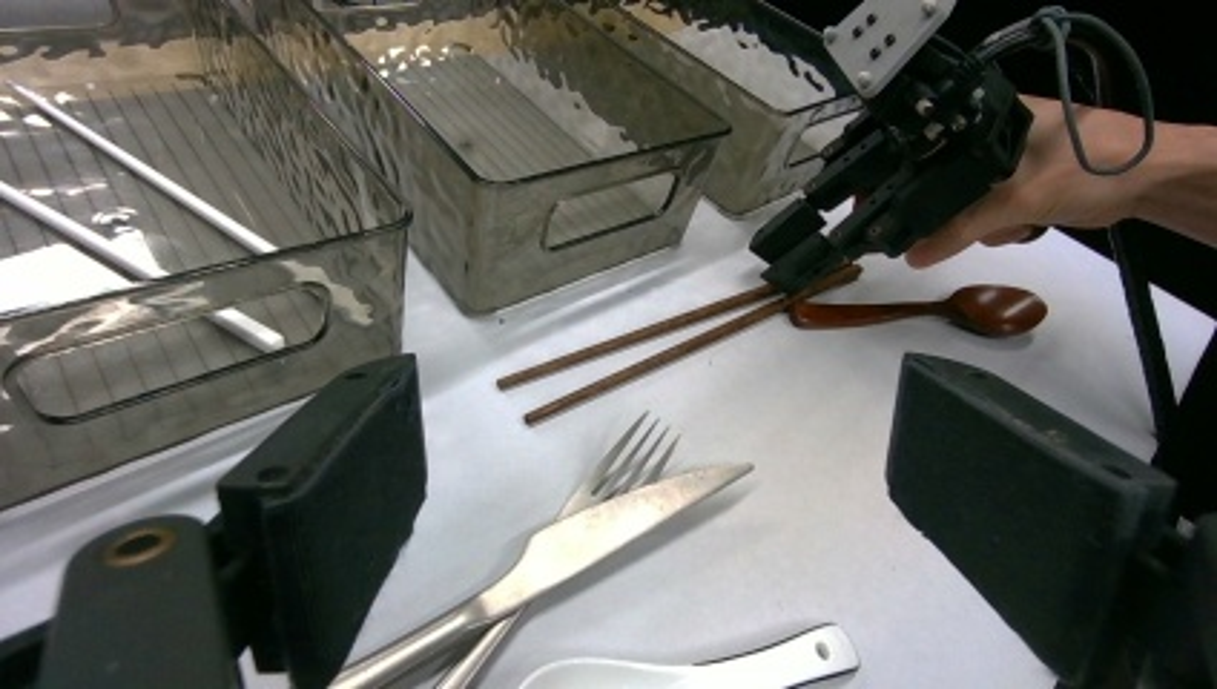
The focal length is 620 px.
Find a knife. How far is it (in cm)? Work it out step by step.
Location: (581, 538)
Edges: (526, 549), (549, 589)
Size in pixels = √((549 − 526)² + (589 − 549)²) = 46 px
Real size ≈ 1.5 cm
Distance from the camera = focal length × real size / size in pixels = 620 × 1.5 / 46 = 20.2 cm
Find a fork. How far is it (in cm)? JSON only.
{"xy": [624, 472], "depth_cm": 25.7}
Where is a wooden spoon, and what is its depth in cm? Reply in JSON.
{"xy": [991, 308], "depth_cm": 37.7}
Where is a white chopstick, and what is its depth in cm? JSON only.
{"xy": [256, 337], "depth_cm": 24.8}
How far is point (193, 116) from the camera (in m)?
0.342
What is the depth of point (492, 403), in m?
0.265
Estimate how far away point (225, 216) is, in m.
0.290
